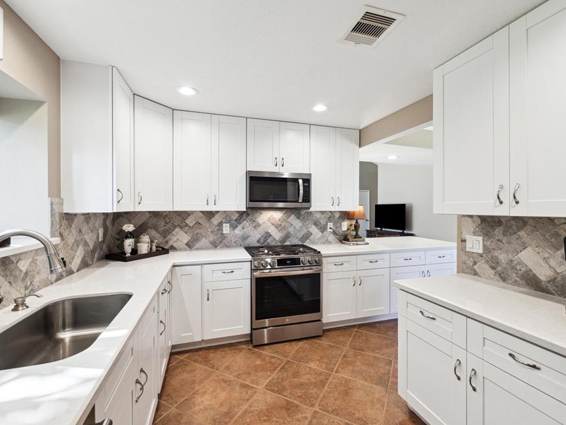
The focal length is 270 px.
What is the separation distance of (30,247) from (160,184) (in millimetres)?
1372

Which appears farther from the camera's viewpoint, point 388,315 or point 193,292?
point 388,315

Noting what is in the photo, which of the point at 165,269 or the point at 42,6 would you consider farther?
the point at 165,269

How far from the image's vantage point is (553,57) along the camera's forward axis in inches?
50.6

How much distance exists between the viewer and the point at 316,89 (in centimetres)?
235

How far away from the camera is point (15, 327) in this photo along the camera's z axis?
1187 millimetres

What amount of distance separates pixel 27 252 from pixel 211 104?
6.25ft

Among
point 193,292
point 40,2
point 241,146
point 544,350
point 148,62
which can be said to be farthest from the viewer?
point 241,146

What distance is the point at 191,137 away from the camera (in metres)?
2.89

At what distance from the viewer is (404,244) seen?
356cm

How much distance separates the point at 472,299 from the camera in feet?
4.92

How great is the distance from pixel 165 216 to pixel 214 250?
68cm

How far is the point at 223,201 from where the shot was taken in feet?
9.94

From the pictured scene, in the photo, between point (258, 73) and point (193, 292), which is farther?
point (193, 292)

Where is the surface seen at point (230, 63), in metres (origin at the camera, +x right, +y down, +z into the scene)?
(-0.37, -1.06, 1.91)

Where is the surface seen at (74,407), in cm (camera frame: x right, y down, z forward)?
(-54, 50, 69)

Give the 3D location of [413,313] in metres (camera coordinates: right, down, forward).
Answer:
(0.84, 0.65, 1.73)

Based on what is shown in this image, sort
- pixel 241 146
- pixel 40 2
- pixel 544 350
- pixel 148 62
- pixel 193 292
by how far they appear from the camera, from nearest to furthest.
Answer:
pixel 544 350 → pixel 40 2 → pixel 148 62 → pixel 193 292 → pixel 241 146

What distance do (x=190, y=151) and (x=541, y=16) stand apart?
2774 millimetres

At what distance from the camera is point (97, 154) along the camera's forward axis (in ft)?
6.24

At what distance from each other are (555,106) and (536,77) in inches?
7.5

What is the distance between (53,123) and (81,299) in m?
1.13

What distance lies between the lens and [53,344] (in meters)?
1.37
